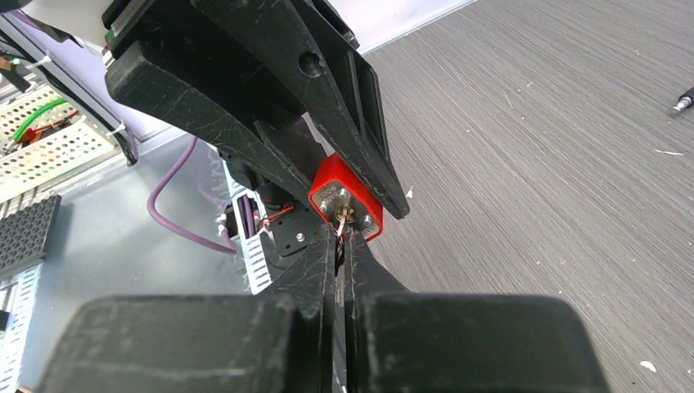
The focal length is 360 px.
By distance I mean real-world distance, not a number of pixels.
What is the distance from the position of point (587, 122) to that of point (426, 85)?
230mm

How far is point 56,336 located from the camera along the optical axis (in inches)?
18.87

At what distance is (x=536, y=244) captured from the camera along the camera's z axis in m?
0.379

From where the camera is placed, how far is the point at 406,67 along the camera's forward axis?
60.3 cm

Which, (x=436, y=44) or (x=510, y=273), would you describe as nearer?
(x=510, y=273)

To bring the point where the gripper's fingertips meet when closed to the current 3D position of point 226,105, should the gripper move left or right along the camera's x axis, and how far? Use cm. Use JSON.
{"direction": "left", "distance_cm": 4.4}

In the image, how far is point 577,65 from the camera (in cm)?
50.4

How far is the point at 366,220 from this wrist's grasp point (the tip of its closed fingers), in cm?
1.3

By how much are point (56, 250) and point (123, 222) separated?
0.411 ft

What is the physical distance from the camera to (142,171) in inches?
25.12

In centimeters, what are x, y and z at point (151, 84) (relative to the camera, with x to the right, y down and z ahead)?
(-6.7, -3.9, 12.0)

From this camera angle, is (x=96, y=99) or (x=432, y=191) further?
(x=96, y=99)

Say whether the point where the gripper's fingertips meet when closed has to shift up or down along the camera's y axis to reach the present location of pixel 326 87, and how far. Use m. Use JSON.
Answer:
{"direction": "up", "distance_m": 0.058}

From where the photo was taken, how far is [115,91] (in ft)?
0.385

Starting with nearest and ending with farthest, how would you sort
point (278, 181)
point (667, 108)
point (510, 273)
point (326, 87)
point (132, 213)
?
1. point (326, 87)
2. point (278, 181)
3. point (510, 273)
4. point (667, 108)
5. point (132, 213)

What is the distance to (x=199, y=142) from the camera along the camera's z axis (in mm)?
634

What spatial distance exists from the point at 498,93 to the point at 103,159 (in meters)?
0.731

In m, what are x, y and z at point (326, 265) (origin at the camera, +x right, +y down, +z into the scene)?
(-0.006, 0.019, 0.100)

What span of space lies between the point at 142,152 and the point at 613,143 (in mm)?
754

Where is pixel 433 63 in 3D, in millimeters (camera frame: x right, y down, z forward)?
(141, -225, 591)

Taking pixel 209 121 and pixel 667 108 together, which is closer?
pixel 209 121

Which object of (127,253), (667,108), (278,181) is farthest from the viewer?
(127,253)

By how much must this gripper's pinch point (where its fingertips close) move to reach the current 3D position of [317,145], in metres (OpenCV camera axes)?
(-0.014, -0.045, 0.041)

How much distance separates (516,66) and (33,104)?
0.984 m

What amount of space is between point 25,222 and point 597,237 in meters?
0.855

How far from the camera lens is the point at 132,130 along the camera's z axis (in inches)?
26.38

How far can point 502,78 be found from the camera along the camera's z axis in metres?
0.529
